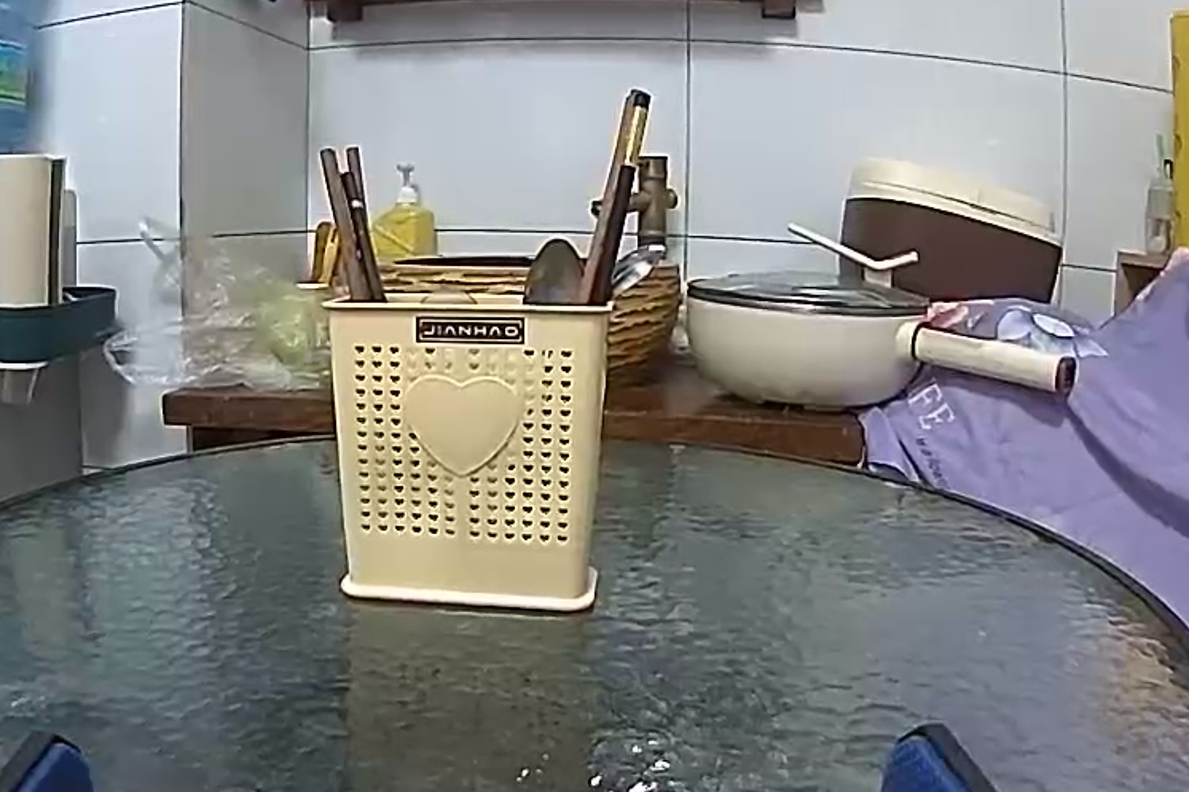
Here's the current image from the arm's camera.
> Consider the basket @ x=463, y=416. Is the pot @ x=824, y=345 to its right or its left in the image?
right
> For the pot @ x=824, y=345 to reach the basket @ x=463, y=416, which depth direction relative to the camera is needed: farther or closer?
closer
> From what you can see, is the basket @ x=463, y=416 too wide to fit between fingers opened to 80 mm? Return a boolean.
True
